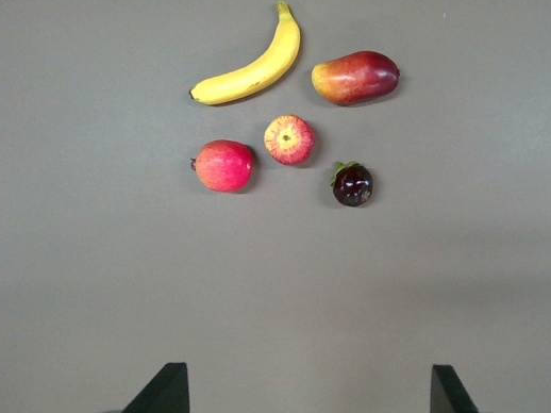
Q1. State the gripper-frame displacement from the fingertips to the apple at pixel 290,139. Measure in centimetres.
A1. left: 5.1 / up: 15.0 / forward: 41.6

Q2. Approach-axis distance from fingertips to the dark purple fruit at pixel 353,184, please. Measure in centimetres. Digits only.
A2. 42.8

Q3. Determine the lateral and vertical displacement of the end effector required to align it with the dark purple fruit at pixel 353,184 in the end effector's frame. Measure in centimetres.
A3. right: 3.5 / up: 8.9

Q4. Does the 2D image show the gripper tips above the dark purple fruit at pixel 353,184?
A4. no

